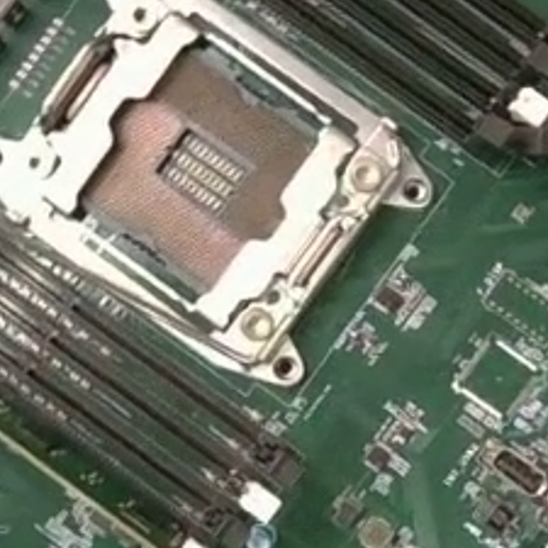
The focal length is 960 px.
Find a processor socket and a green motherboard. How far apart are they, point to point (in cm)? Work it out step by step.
Processor socket: pixel (198, 169), depth ~ 24.8 cm
Green motherboard: pixel (495, 400), depth ~ 24.7 cm
Difference across the image ~ 9.7 cm
Depth difference = 24.8 - 24.7 = 0.1 cm
Distance = sqrt(difference across the image**2 + depth difference**2) = sqrt(9.7**2 + 0.1**2) = 9.7 cm
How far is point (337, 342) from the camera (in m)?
0.249
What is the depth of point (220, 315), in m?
0.244
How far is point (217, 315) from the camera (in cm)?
24.4
